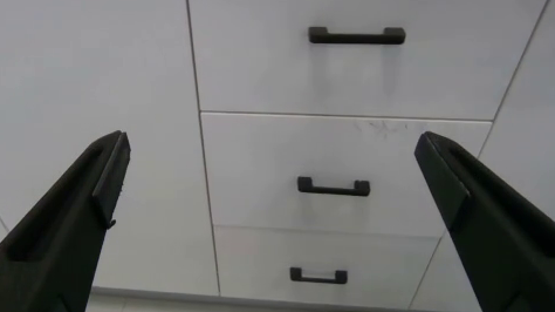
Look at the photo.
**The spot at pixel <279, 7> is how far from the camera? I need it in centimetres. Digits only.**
42.1

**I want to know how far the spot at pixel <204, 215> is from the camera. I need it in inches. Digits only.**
23.8

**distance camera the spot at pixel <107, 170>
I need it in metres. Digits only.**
0.107

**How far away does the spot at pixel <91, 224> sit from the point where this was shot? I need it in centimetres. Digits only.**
9.7

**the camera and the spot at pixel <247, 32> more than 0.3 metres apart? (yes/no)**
Yes.

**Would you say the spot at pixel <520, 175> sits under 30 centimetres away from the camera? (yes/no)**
No.

